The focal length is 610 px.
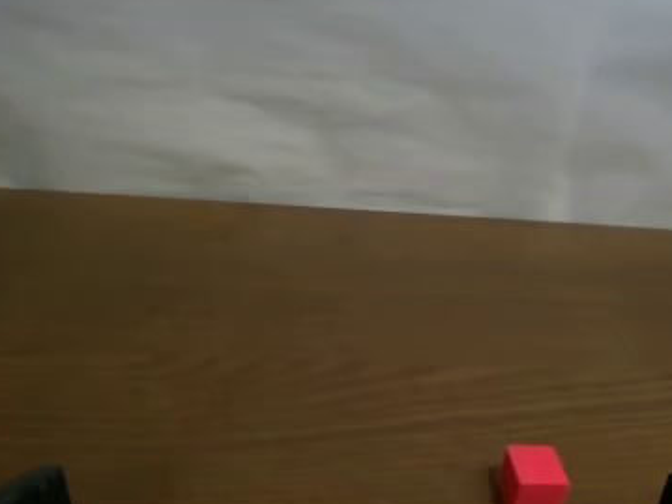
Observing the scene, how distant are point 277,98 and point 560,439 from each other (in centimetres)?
40.2

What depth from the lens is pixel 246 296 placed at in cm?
47.8

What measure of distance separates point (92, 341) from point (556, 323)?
34.8 centimetres

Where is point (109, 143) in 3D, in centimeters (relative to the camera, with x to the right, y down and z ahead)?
(-22.2, -10.6, 61.1)

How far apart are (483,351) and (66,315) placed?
30.2 cm

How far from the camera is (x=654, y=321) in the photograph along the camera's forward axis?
49.3 cm

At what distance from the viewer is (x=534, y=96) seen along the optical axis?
598mm

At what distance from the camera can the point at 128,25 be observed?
56.2cm

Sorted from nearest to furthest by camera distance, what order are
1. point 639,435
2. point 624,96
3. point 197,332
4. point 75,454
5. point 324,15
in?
point 75,454 → point 639,435 → point 197,332 → point 324,15 → point 624,96

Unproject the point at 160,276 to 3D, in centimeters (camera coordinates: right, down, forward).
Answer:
(-14.2, 2.0, 49.5)

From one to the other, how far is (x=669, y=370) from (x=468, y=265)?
189 millimetres

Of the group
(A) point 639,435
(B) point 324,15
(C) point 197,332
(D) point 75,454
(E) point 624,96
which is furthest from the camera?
(E) point 624,96

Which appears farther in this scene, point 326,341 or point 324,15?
point 324,15

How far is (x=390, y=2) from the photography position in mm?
558

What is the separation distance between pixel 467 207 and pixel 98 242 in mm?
370

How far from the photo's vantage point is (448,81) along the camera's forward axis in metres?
0.592

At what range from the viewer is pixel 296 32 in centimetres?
56.9

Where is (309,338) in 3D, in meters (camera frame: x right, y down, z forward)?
(-0.018, 0.062, 0.435)

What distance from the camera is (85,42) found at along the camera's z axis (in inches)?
22.34

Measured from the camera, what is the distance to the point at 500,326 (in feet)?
1.529

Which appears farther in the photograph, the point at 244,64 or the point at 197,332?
the point at 244,64

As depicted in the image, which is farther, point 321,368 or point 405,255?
point 405,255

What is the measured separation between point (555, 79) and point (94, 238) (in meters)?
0.458
